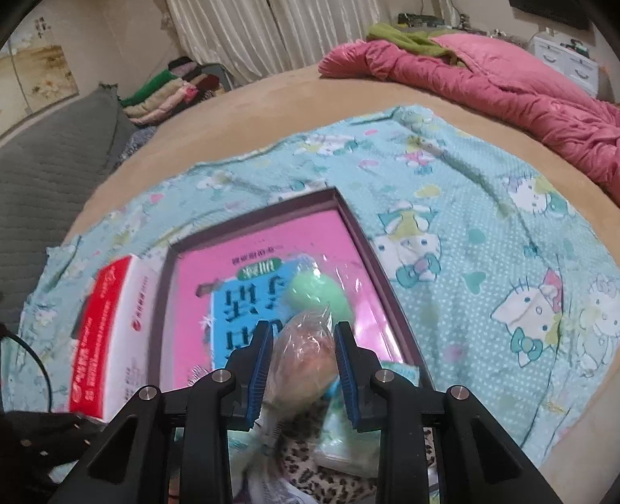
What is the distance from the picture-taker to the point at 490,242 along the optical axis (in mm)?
211

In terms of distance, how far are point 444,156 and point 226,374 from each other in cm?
37.8

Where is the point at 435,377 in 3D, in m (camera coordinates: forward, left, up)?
(0.154, -0.095, -0.093)

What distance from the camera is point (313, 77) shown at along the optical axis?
98.4cm

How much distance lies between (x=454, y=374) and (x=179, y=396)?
0.179 meters

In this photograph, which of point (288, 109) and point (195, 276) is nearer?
point (195, 276)

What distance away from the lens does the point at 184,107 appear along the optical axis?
144.4cm

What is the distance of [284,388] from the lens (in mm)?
109

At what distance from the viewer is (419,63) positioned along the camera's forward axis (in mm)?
536

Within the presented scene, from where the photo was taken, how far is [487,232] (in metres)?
0.219

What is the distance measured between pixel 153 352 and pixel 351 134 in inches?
18.72

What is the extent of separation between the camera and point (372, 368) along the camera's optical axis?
85 mm

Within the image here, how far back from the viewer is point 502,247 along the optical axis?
20.4 cm

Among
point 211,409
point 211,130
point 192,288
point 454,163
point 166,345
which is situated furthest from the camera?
point 211,130

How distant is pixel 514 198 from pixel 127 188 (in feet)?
3.150

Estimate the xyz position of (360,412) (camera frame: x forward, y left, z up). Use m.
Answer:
(0.065, -0.016, -0.049)

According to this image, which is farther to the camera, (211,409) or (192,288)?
(192,288)

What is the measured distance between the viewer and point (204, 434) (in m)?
0.049

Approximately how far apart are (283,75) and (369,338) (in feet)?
5.190

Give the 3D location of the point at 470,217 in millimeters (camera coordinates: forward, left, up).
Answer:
(237, -180, 41)

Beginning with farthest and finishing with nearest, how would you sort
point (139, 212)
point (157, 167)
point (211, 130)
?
1. point (211, 130)
2. point (157, 167)
3. point (139, 212)

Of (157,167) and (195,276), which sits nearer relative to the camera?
(195,276)

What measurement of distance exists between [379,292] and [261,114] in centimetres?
70.8
